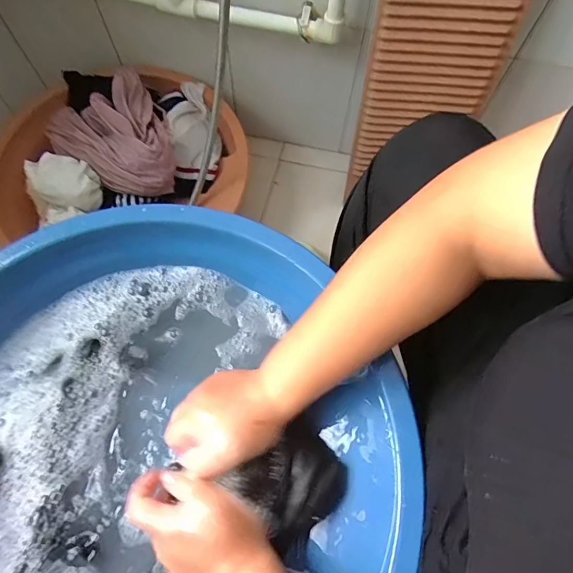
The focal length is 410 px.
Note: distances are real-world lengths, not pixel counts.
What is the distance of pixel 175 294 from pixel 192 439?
0.617 ft

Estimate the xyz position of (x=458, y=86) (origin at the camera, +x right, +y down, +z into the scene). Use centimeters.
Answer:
(26.9, -31.2, 64.7)

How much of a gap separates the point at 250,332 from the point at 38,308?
0.241 m

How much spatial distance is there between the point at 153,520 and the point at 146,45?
3.025 ft

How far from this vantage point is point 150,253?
471mm

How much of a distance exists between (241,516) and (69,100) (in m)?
0.887

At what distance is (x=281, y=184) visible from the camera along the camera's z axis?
956mm

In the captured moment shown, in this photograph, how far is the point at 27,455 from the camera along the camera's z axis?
408 millimetres

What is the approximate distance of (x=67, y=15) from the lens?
840 millimetres

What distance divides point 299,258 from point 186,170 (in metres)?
0.448

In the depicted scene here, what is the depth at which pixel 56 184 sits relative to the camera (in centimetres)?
71.1

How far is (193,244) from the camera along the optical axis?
45.1 centimetres

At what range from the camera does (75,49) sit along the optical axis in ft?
2.932

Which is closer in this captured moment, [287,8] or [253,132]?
[287,8]

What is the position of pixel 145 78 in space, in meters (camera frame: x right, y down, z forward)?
(-0.291, -0.429, 0.856)

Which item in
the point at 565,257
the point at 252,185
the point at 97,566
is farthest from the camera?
the point at 252,185

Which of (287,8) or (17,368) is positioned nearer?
(17,368)

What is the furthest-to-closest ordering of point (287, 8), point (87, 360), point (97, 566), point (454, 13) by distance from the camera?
point (287, 8), point (454, 13), point (87, 360), point (97, 566)

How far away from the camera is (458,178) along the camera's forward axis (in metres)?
0.274

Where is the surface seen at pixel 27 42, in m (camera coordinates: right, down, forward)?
(-0.556, -0.524, 0.890)

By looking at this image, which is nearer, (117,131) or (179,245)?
(179,245)

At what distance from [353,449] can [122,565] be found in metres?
0.238

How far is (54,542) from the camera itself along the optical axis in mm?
385
